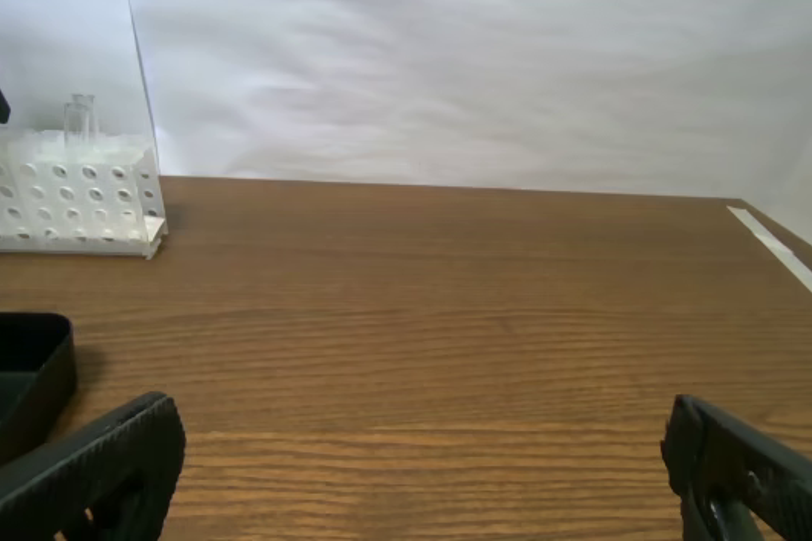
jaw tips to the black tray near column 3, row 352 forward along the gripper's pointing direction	17.2 cm.
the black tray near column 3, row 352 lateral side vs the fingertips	Left.
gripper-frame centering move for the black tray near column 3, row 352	Left 26.6 cm, down 11.9 cm.
